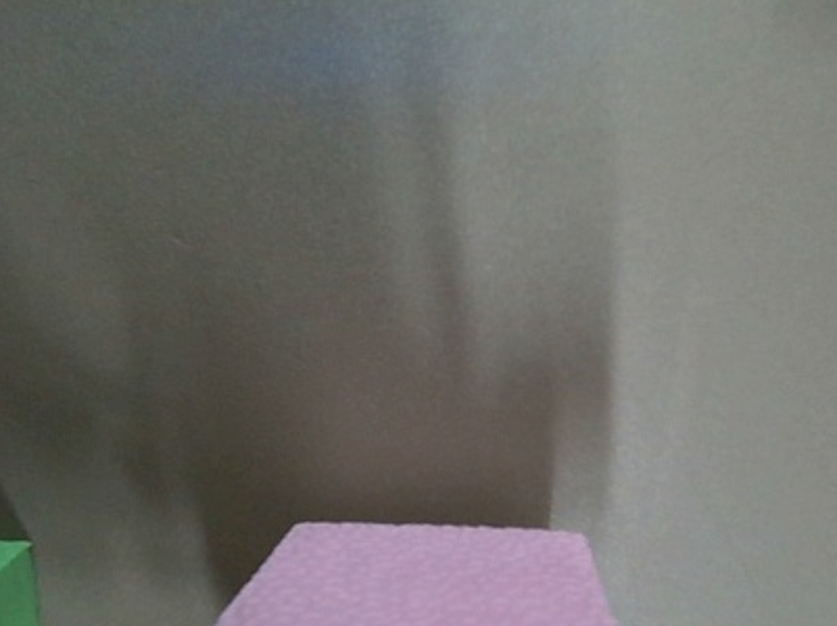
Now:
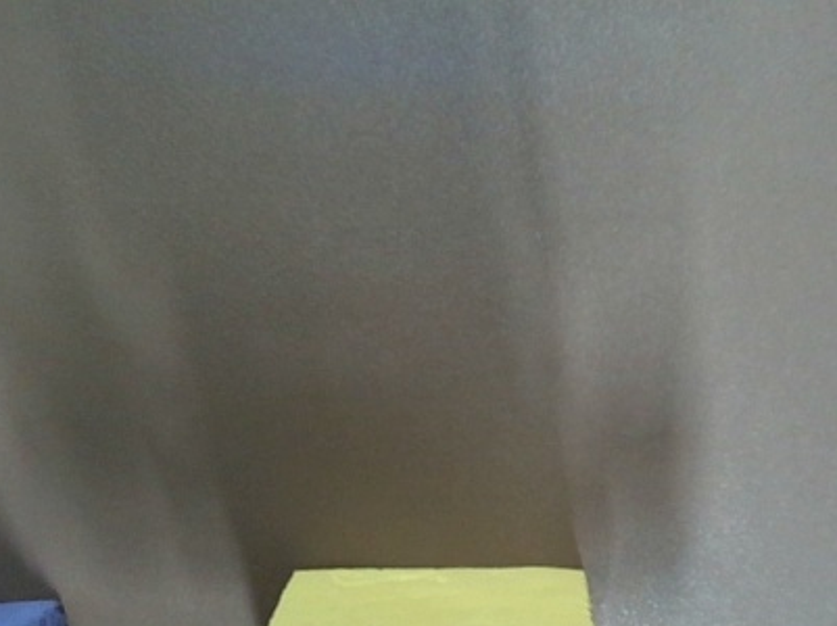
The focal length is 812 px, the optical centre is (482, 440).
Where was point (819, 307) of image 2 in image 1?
[796, 3]
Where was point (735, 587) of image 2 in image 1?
[687, 300]
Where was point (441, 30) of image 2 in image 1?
out of view
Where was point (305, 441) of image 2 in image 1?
[249, 89]
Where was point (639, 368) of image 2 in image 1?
[616, 46]
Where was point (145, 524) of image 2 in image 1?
[47, 174]
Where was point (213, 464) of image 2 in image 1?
[138, 106]
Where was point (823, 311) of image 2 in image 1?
[799, 8]
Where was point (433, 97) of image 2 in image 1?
out of view
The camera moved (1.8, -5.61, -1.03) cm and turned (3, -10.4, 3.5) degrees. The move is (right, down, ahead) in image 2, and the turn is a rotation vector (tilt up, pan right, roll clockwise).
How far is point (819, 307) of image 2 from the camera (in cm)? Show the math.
Same point in image 1: (796, 3)
Lens distortion: small
With the camera's turn undone = (796, 3) rotated by (-3, 10.4, -3.5) degrees = (939, -3)
Shift in y = -3 - 307 = -310 px
Pixels from centre = -3 - 440 = -443 px
Depth = (focal length * move down - pixels from centre * move ahead) / shift = (812 * (-5.61) - (-443) * (-1.03)) / (-310) = (-4555.32 - 456.29) / (-310) = -5011.61 / (-310) = 16.2 cm
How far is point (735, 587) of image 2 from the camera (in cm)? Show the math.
Same point in image 1: (687, 300)
Lens distortion: small
With the camera's turn undone = (687, 300) rotated by (-3, 10.4, -3.5) degrees = (842, 318)
Shift in y = 318 - 587 = -269 px
Pixels from centre = 318 - 440 = -122 px
Depth = (focal length * move down - pixels from centre * move ahead) / shift = (812 * (-5.61) - (-122) * (-1.03)) / (-269) = (-4555.32 - 125.66) / (-269) = -4680.98 / (-269) = 17.4 cm
